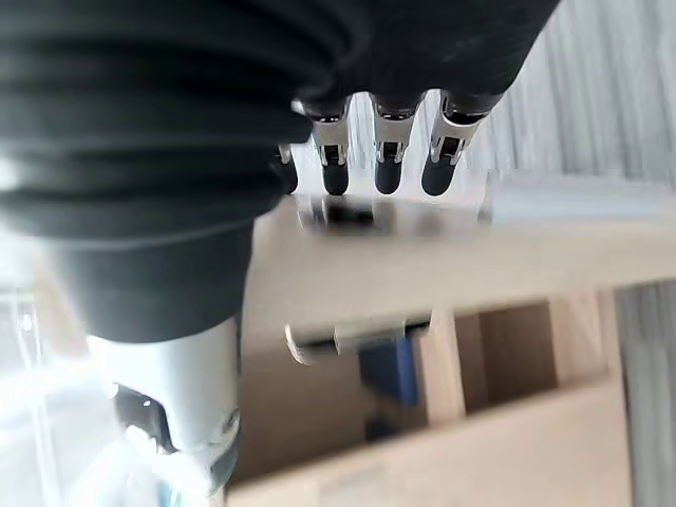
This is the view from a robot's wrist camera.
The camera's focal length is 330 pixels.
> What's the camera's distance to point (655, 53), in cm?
60.1
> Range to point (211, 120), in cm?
4.8
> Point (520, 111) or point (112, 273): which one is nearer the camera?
point (112, 273)
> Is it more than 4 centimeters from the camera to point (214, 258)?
yes
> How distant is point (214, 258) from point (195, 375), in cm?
3.2
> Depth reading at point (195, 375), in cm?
7.8
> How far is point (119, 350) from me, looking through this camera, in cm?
6.8
